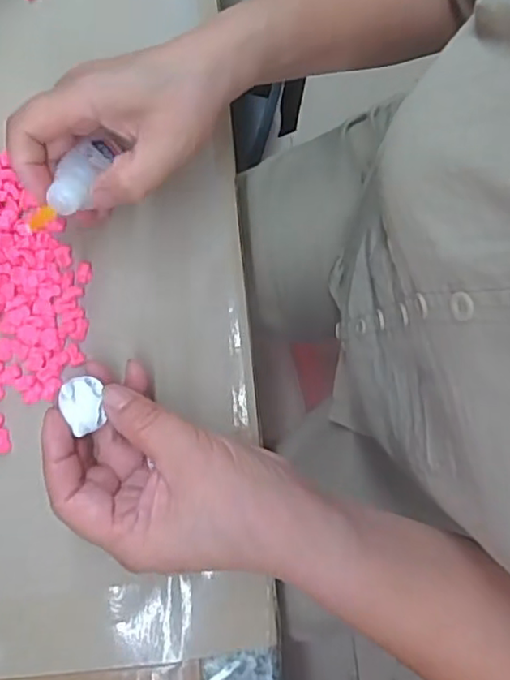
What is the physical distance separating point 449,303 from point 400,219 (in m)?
0.047

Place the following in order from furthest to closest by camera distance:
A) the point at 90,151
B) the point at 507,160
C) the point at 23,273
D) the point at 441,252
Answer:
1. the point at 23,273
2. the point at 90,151
3. the point at 441,252
4. the point at 507,160

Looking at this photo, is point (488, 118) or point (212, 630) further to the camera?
point (212, 630)

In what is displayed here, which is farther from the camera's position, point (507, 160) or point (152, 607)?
point (152, 607)

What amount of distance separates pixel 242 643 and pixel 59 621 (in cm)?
9.0

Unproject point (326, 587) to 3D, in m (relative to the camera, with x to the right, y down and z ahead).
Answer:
(0.030, 0.105, 0.296)

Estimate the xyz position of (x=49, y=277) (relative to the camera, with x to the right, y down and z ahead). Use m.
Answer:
(-0.112, -0.036, 0.332)

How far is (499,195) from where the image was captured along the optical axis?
230mm

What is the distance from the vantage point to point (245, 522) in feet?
0.921

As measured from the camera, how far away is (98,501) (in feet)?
0.931

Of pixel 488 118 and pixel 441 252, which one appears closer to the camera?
pixel 488 118

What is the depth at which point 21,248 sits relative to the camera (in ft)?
1.091

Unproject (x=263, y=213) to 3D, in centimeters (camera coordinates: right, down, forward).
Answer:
(0.6, -10.5, 49.4)

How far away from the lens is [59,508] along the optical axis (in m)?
0.282

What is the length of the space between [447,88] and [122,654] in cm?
30.6

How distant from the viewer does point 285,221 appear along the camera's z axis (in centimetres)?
49.1

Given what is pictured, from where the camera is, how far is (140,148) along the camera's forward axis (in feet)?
0.898

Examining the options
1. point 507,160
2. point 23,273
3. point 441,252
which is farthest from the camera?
point 23,273

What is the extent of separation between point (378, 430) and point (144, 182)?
0.216 metres

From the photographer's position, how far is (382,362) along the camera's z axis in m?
0.376

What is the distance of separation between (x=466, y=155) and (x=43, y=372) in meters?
0.231

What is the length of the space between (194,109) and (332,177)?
0.756 feet

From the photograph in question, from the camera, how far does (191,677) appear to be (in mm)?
330
